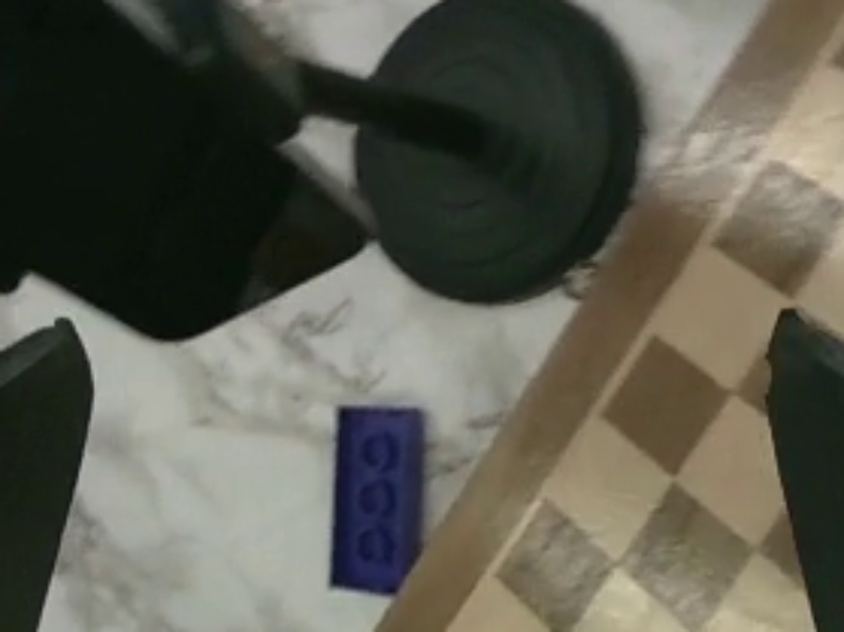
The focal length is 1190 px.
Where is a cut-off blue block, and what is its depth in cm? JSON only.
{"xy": [382, 443], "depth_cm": 41.5}
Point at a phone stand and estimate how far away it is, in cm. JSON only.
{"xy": [497, 119], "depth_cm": 40.3}
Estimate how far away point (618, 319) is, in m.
0.36
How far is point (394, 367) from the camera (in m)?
0.43
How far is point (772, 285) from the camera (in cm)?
33.3
